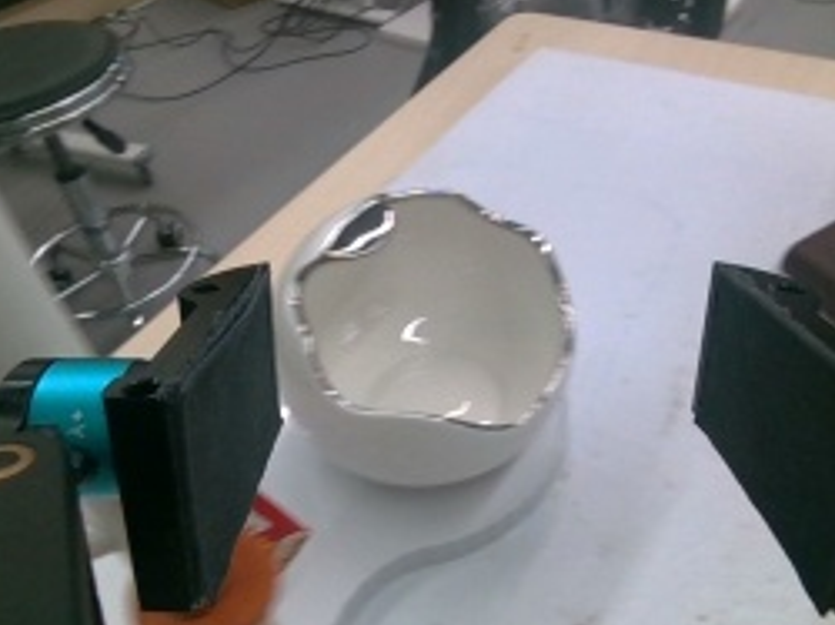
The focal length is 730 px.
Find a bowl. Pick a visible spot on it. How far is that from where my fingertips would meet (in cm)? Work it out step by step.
Where the fingertips would meet: pixel (486, 355), depth ≈ 11.4 cm
Bowl: pixel (425, 349), depth ≈ 37.1 cm
Forward = object depth − fingertip depth = 37.1 − 11.4 = 25.7 cm
Right of the fingertips ≈ -0.9 cm
Down from the fingertips ≈ 1.4 cm
Distance = √(forward² + right² + down²) = √(25.7² + (-0.9)² + 1.4²) = 25.8 cm
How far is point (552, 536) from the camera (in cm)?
32.5
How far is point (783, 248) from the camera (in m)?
0.455
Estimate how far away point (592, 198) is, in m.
0.503
